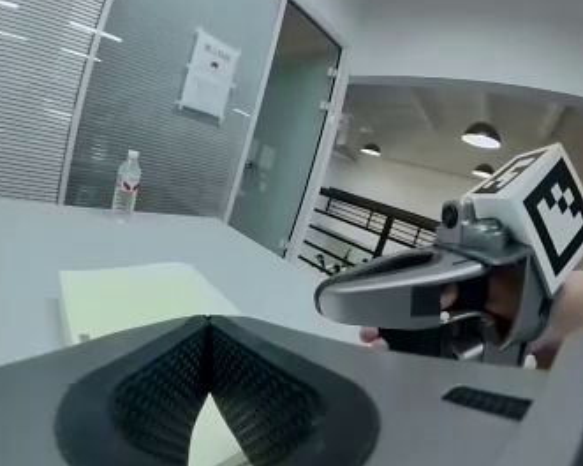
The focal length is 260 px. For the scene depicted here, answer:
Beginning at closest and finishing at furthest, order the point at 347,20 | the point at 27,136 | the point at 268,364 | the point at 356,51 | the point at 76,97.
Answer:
1. the point at 268,364
2. the point at 27,136
3. the point at 76,97
4. the point at 347,20
5. the point at 356,51

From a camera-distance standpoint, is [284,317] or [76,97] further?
[76,97]

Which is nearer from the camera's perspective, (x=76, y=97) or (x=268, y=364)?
(x=268, y=364)

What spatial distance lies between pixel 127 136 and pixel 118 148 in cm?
8.0

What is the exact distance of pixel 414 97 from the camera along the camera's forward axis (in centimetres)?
313.4

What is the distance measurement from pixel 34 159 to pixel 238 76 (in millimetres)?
1278

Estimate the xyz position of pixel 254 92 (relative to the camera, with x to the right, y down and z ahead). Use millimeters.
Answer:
(-210, -940, 1617)

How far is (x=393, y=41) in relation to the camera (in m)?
2.164

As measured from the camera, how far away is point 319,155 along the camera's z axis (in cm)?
245.0

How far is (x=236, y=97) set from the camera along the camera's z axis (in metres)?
1.527

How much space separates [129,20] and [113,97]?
0.408 m

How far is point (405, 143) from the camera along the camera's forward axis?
152.82 inches

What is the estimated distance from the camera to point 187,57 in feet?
3.829

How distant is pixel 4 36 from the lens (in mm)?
466

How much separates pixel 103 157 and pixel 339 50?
91.04 inches

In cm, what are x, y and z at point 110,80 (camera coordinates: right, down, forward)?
(-82.3, -72.1, 91.3)

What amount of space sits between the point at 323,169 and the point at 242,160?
98.3 cm

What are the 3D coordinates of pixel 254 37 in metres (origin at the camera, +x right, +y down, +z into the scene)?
(-0.173, -1.268, 1.449)

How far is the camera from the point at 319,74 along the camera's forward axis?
2204mm

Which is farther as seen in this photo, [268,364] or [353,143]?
[353,143]

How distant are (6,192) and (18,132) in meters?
0.288

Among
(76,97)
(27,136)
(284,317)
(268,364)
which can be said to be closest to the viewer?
(268,364)

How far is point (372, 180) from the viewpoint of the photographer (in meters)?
4.444
